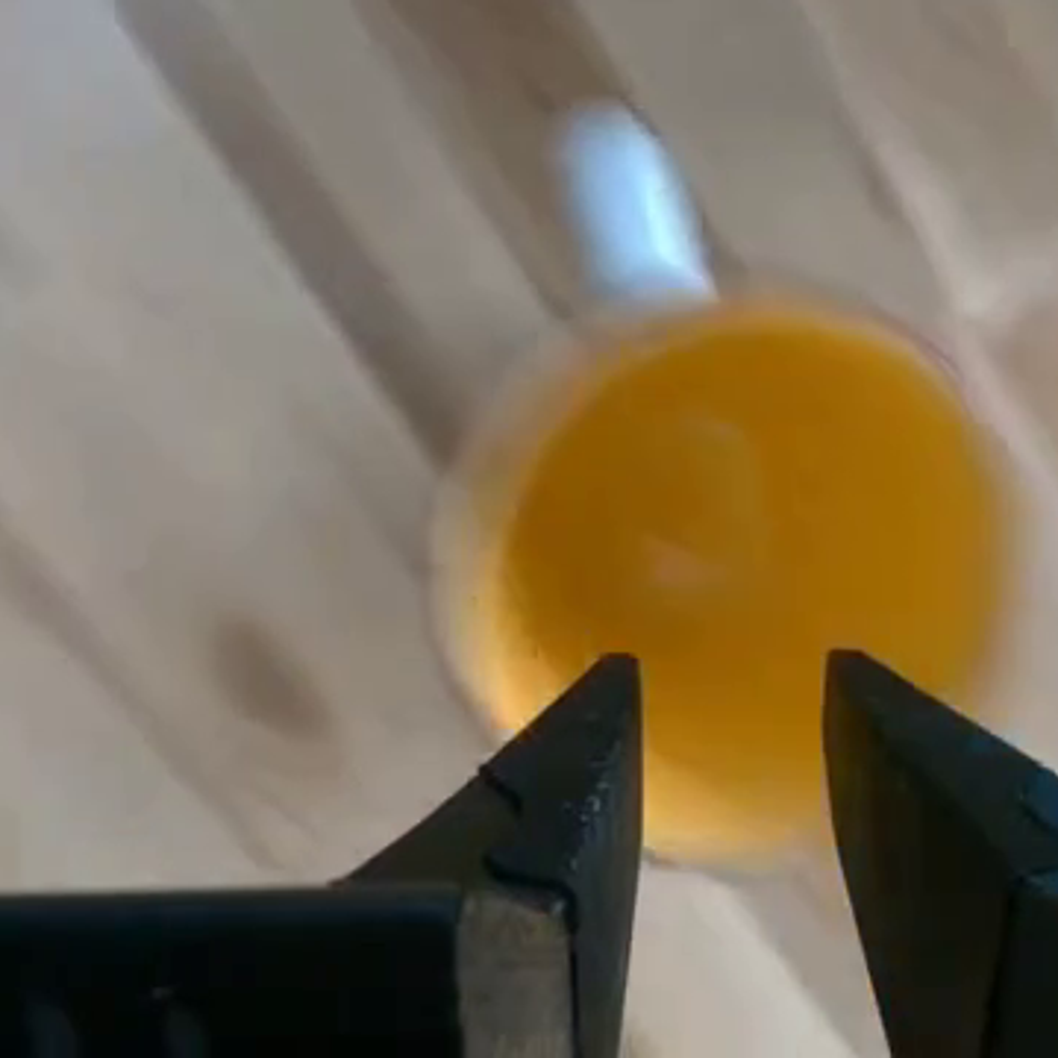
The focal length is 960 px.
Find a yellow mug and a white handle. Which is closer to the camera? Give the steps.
Yellow mug: pixel (727, 504), depth: about 14.5 cm
White handle: pixel (627, 201), depth: about 22.7 cm
Depths: 14.5 < 22.7
Closer: yellow mug
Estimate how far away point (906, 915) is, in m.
0.080
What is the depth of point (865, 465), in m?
0.144
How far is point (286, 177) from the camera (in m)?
0.217
